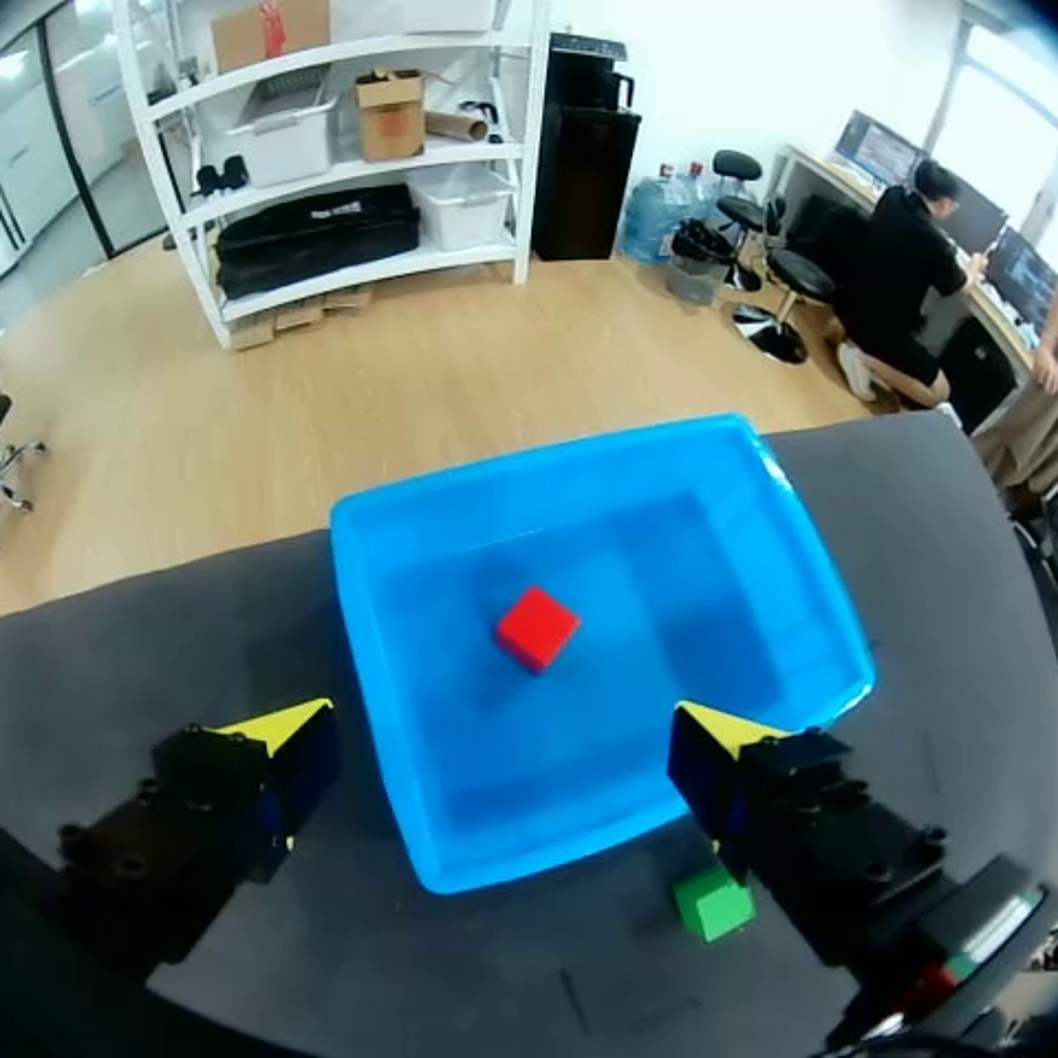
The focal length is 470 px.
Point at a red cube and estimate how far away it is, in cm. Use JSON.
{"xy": [536, 627], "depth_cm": 21.2}
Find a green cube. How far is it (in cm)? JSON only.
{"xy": [713, 902], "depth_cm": 15.6}
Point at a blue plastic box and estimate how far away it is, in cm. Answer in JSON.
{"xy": [668, 534], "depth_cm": 27.0}
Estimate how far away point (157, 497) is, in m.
1.070
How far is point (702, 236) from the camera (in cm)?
135.8
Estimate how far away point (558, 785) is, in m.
0.206
